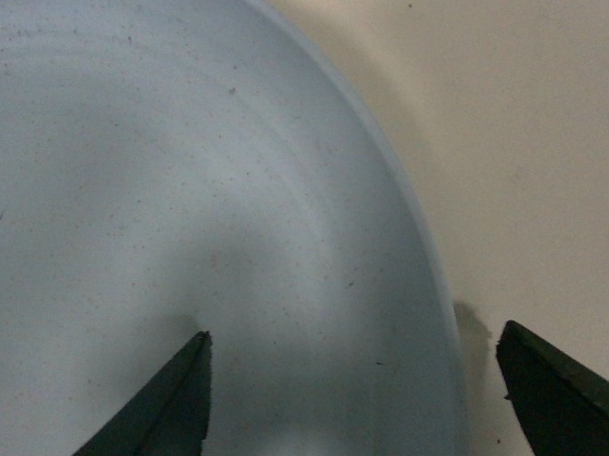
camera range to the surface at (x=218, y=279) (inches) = 4.5
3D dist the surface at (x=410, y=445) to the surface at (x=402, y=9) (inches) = 4.7
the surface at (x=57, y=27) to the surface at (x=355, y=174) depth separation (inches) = 0.9
